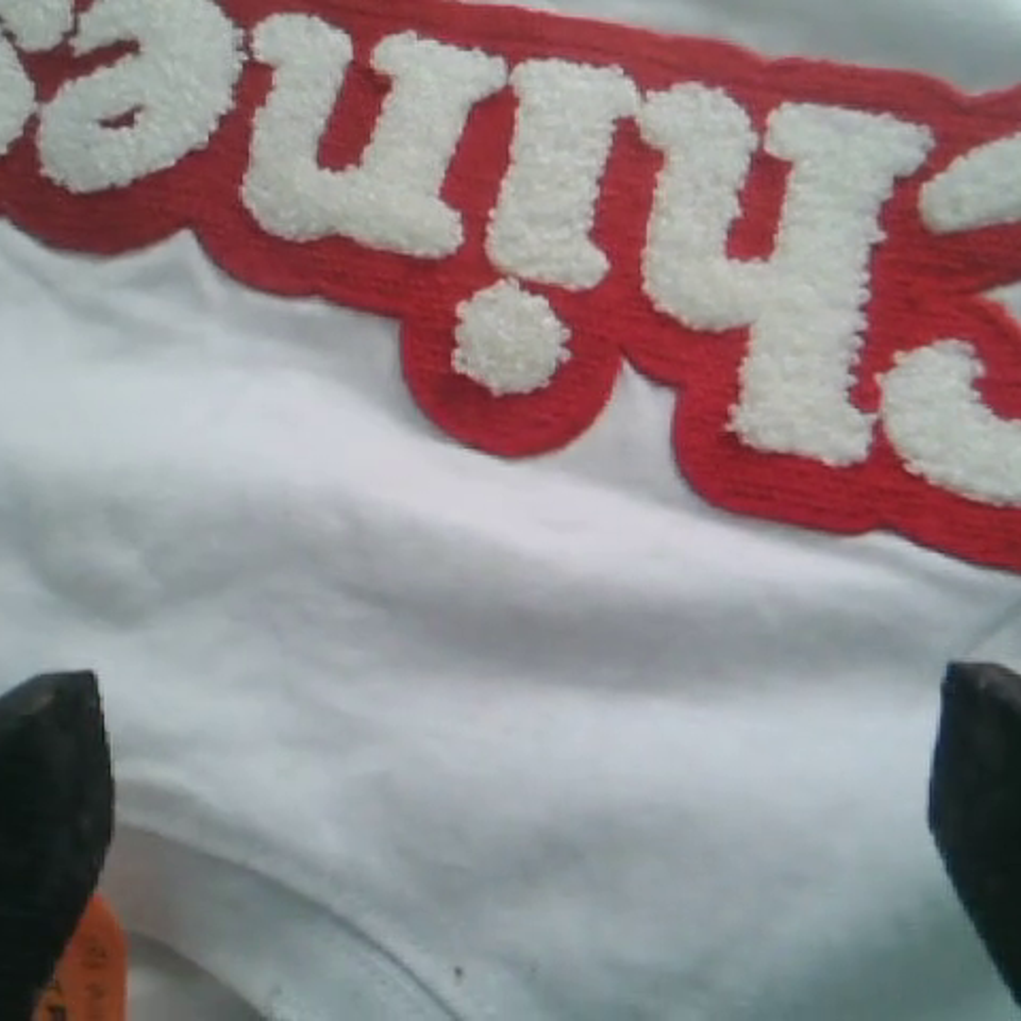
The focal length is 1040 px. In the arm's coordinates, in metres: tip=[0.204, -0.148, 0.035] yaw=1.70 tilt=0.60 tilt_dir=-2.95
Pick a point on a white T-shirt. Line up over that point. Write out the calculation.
White T-shirt: pixel (471, 617)
Going straight down, the gripper lands at: (533, 736)
Offset right in the image ≈ -0.010 m
Offset up in the image ≈ 0.018 m
Image right, in the arm's axes = (cos(yaw), sin(yaw)) = (cos(1.70), sin(1.70)) = (-0.129, 0.992)
Image up, in the arm's axes = (-sin(yaw), cos(yaw)) = (-0.992, -0.129)
Move = offset right × image right + offset up × image up = -0.010 × (-0.129, 0.992) + 0.018 × (-0.992, -0.129) = (-0.017, -0.012) m
New position = tip + move = (0.204, -0.148) + (-0.017, -0.012) = (0.187, -0.160) m
Distance to move = √((-0.017)² + (-0.012)²) = 0.021 m
Already lined up (within 0.02 m)? 0.021 ≥ 0.02, so no
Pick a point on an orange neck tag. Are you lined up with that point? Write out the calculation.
Orange neck tag: pixel (88, 966)
Going straight down, the gripper lands at: (533, 736)
Offset right in the image ≈ -0.061 m
Offset up in the image ≈ -0.030 m
Image right, in the arm's axes = (cos(yaw), sin(yaw)) = (cos(1.70), sin(1.70)) = (-0.129, 0.992)
Image up, in the arm's axes = (-sin(yaw), cos(yaw)) = (-0.992, -0.129)
Move = offset right × image right + offset up × image up = -0.061 × (-0.129, 0.992) + (-0.030) × (-0.992, -0.129) = (0.038, -0.057) m
New position = tip + move = (0.204, -0.148) + (0.038, -0.057) = (0.242, -0.205) m
Distance to move = √(0.038² + (-0.057)²) = 0.069 m
Lined up (within 0.02 m)? 0.069 ≥ 0.02, so no
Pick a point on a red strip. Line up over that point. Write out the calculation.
Red strip: pixel (583, 352)
Going straight down, the gripper lands at: (533, 736)
Offset right in the image ≈ 0.009 m
Offset up in the image ≈ 0.065 m
Image right, in the arm's axes = (cos(yaw), sin(yaw)) = (cos(1.70), sin(1.70)) = (-0.129, 0.992)
Image up, in the arm's axes = (-sin(yaw), cos(yaw)) = (-0.992, -0.129)
Move = offset right × image right + offset up × image up = 0.009 × (-0.129, 0.992) + 0.065 × (-0.992, -0.129) = (-0.066, 0.001) m
New position = tip + move = (0.204, -0.148) + (-0.066, 0.001) = (0.138, -0.147) m
Distance to move = √((-0.066)² + 0.001²) = 0.066 m
Already lined up (within 0.02 m)? 0.066 ≥ 0.02, so no
